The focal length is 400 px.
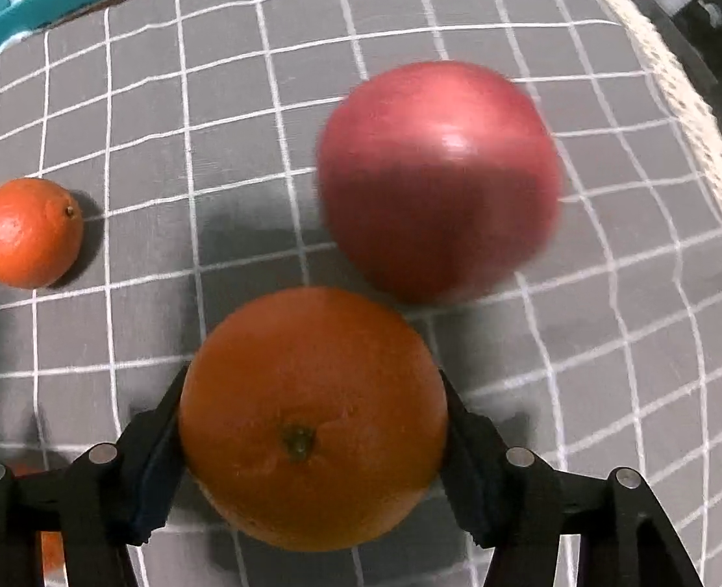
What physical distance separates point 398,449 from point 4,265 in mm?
142

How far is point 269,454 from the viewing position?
0.07 m

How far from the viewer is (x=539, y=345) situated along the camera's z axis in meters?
0.14

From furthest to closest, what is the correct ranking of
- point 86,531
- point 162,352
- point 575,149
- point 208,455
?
point 575,149, point 162,352, point 208,455, point 86,531

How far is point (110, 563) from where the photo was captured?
4.2 centimetres

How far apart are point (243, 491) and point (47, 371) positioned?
119 millimetres

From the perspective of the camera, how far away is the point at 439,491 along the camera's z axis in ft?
0.42

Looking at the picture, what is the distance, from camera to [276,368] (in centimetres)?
7.6

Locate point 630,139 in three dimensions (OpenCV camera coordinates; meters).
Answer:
(0.135, -0.072, 0.154)

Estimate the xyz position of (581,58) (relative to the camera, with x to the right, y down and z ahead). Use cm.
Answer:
(12.0, -11.9, 16.0)

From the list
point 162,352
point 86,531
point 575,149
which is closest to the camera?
point 86,531

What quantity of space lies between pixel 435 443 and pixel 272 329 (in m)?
0.04

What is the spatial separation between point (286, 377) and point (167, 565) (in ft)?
0.35

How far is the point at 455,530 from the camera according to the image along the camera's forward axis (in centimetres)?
12.2

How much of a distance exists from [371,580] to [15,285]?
0.557ft

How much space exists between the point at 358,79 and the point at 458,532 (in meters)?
0.19

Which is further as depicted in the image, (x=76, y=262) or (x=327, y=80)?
(x=327, y=80)

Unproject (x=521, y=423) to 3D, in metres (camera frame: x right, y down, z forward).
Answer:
(0.058, 0.046, 0.131)

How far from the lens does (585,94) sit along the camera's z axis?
6.30 inches

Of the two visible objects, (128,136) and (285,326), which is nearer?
(285,326)

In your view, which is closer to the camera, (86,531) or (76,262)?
(86,531)

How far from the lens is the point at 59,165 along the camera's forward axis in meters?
0.14

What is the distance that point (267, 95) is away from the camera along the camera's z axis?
0.15 metres
